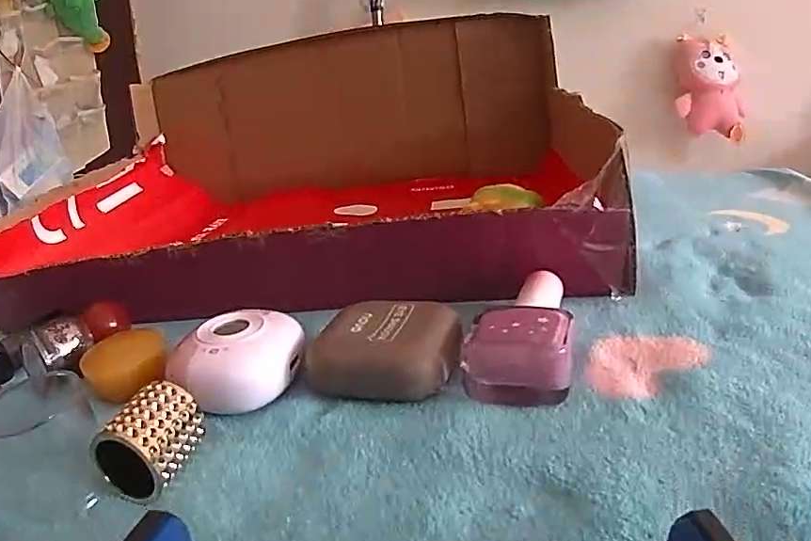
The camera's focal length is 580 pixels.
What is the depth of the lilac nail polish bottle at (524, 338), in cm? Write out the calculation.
Physical size ≈ 3.2 cm
Endpoints: (468, 337), (570, 339)
Apparent size = √((570 - 468)² + (339 - 337)²) = 102 px
Distance = focal length × physical size / apparent size = 580 × 3.2 / 102 = 18.2 cm
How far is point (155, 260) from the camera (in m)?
0.240
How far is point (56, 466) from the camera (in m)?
0.166
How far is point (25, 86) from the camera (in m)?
0.870
